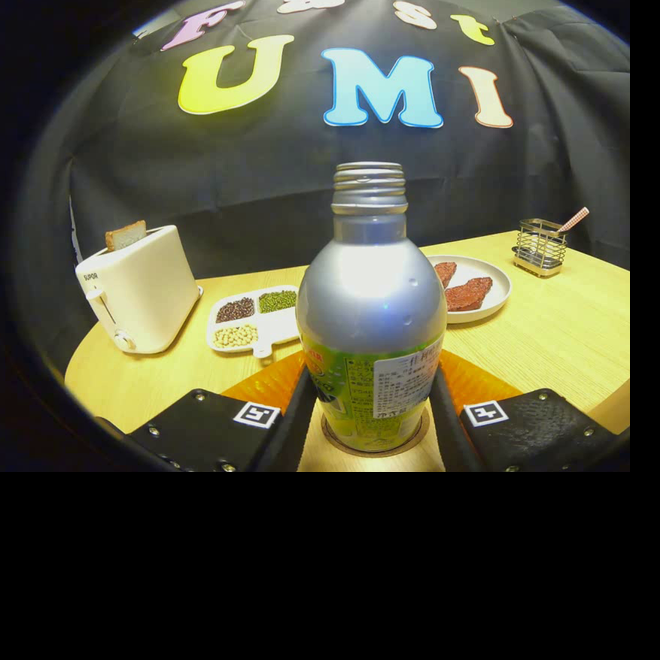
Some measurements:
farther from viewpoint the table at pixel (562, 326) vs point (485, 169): point (485, 169)
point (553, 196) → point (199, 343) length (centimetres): 118.0
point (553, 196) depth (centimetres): 61.2
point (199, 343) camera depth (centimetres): 29.1
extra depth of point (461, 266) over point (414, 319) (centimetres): 31.8
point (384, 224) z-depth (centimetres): 8.2
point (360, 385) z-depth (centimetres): 7.8
